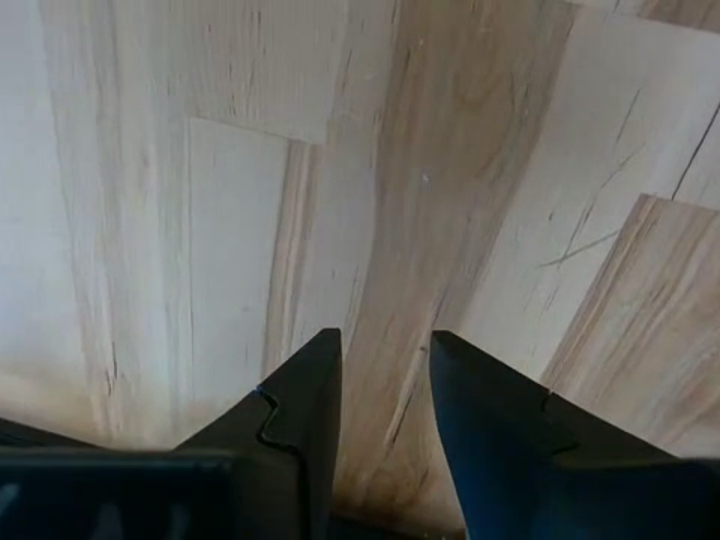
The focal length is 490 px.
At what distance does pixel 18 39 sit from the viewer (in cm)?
14.1

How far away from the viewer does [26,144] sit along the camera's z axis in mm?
158

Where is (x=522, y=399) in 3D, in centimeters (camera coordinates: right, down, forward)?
(2.4, 1.9, 7.3)

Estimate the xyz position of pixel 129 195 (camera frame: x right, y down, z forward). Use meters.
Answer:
(-0.079, -0.025, 0.162)

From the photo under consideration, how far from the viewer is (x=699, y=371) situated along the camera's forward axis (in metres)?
0.16

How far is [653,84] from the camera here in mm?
124

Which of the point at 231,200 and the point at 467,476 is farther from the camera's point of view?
the point at 231,200

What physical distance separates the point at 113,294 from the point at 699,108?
19.7cm

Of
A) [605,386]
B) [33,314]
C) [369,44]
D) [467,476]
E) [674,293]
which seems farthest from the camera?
[33,314]

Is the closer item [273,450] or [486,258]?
[273,450]

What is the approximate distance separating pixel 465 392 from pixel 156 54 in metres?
0.13

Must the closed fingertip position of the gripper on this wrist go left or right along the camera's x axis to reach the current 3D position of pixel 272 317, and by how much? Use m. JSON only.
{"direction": "left", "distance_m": 0.038}

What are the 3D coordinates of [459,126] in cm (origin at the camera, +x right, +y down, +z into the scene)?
(2.7, -3.9, 13.5)

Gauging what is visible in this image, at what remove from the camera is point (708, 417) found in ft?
0.56

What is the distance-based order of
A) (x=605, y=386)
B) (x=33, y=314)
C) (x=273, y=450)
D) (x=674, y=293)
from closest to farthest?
(x=273, y=450), (x=674, y=293), (x=605, y=386), (x=33, y=314)

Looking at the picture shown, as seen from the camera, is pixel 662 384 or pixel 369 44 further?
pixel 662 384

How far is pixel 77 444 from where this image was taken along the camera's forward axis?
0.766ft

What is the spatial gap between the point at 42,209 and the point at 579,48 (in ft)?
0.59

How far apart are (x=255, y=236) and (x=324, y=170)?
34 millimetres

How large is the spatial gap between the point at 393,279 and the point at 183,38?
0.10 metres

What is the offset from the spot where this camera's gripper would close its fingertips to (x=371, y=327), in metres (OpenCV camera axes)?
(-0.002, 0.001, 0.064)

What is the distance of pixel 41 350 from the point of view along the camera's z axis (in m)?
0.21

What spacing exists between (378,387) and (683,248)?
109 mm

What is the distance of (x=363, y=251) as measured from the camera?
0.16 meters

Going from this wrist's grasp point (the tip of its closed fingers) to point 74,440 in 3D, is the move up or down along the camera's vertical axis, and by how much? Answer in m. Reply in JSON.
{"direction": "down", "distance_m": 0.065}

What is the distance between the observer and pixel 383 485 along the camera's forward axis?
0.21m

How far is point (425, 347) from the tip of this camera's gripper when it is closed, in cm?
6.7
